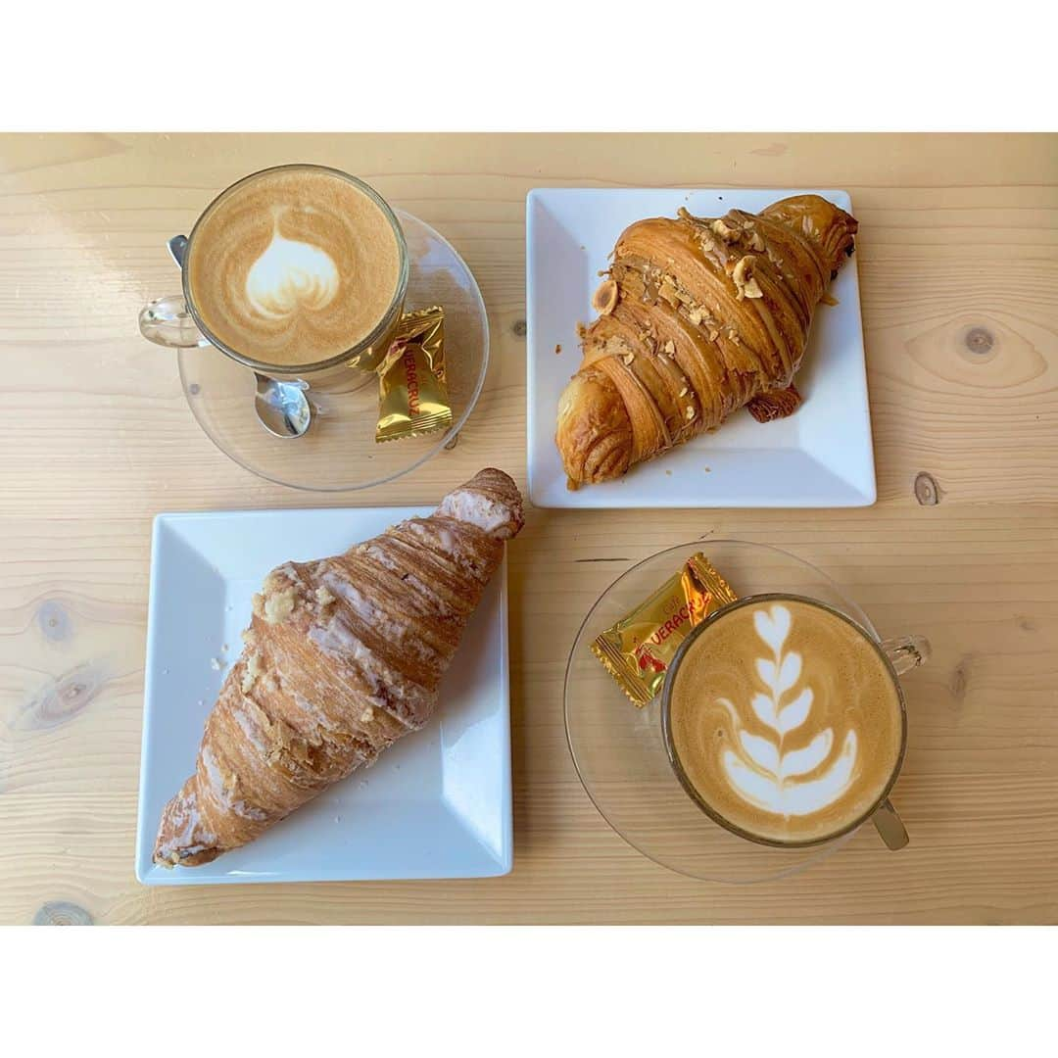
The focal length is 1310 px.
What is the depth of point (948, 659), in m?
0.55
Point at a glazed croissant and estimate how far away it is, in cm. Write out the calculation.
Pixel: (339, 669)
Edges: (161, 862), (510, 478)
Size in pixels = sqrt((510 - 161)^2 + (862 - 478)^2) = 519 px
Real size ≈ 19.5 cm
Distance = focal length * real size / size in pixels = 1310 * 19.5 / 519 = 49.2 cm
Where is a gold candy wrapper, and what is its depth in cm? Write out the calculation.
Pixel: (660, 629)
Edges: (615, 679), (713, 568)
Size in pixels = sqrt((713 - 615)^2 + (679 - 568)^2) = 148 px
Real size ≈ 6.0 cm
Distance = focal length * real size / size in pixels = 1310 * 6.0 / 148 = 53.1 cm
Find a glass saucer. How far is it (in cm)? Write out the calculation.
Pixel: (637, 733)
Edges: (662, 863), (695, 543)
Size in pixels = sqrt((695 - 662)^2 + (863 - 543)^2) = 322 px
Real size ≈ 12.9 cm
Distance = focal length * real size / size in pixels = 1310 * 12.9 / 322 = 52.5 cm
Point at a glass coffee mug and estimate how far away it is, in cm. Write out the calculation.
Pixel: (891, 664)
Edges: (674, 656), (898, 770)
Size in pixels = sqrt((898 - 674)^2 + (770 - 656)^2) = 251 px
Real size ≈ 9.4 cm
Distance = focal length * real size / size in pixels = 1310 * 9.4 / 251 = 49.1 cm
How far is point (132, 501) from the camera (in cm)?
55.9
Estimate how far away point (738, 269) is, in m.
0.51
